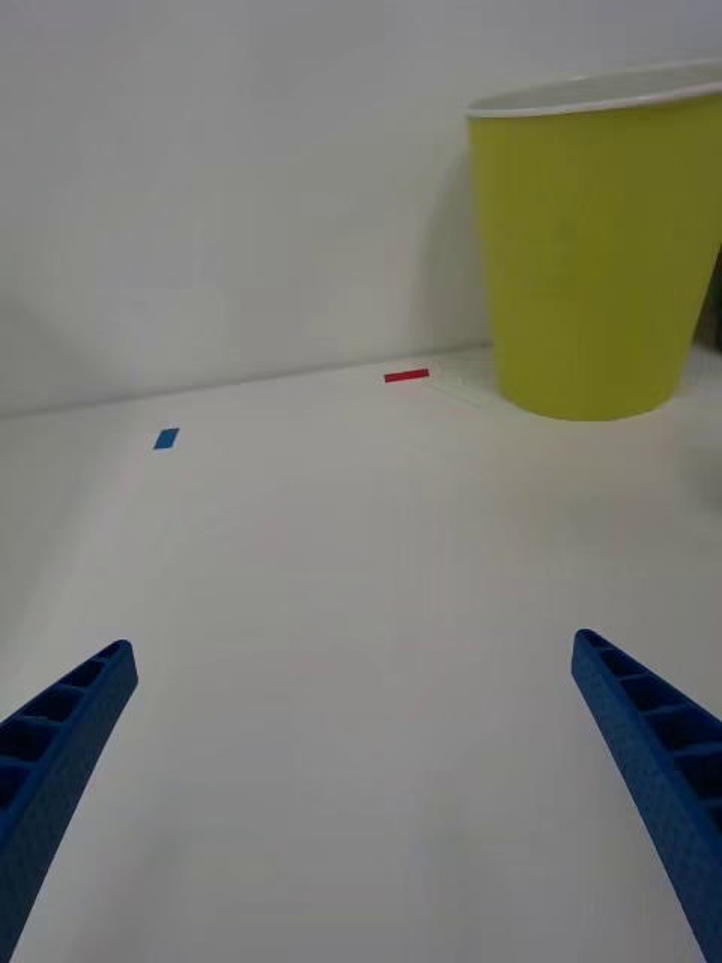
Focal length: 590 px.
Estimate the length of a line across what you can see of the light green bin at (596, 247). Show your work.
Physical size ≈ 28.6 cm
Edge pixels: (593, 77), (621, 419)
Apparent size = sqrt((621 - 593)^2 + (419 - 77)^2) = 343 px
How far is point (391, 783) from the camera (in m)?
0.255
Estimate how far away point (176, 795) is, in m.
0.265
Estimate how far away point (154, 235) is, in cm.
56.0
